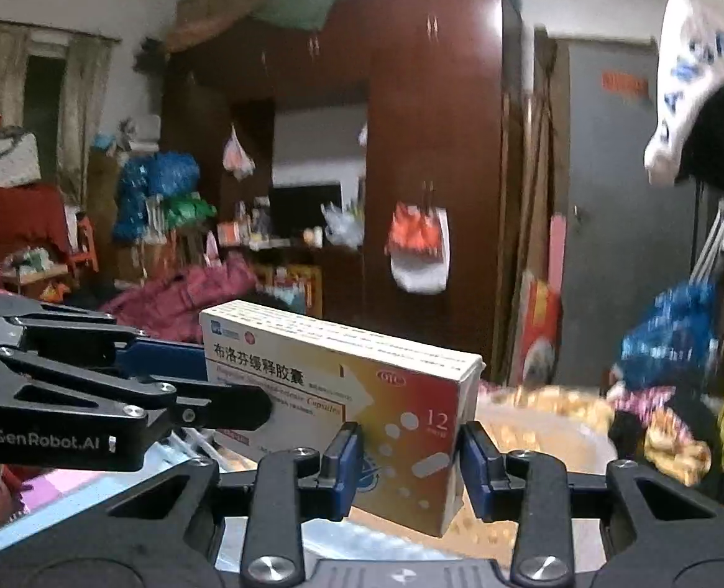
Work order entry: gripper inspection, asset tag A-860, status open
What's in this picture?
Black robot grippers are holding a white and orange medicine box in a cluttered room with a big dark brown wardrobe behind.
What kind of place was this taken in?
A cluttered room in what looks like a home.
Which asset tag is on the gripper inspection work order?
The asset tag is A-860.
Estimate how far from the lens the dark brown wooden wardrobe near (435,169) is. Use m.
Approximately 2.39 meters.
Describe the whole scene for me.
A black gripper at the bottom of the view and a second one coming in from the left both have hold of a medicine box with Chinese text on it. Behind them is a messy room with a tall dark brown wardrobe, piles of fabric and blue plastic bags. There's a grey door on the right and curtains on the far left.
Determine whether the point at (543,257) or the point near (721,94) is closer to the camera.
The point near (721,94).
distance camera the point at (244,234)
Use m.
Approximately 3.16 meters.
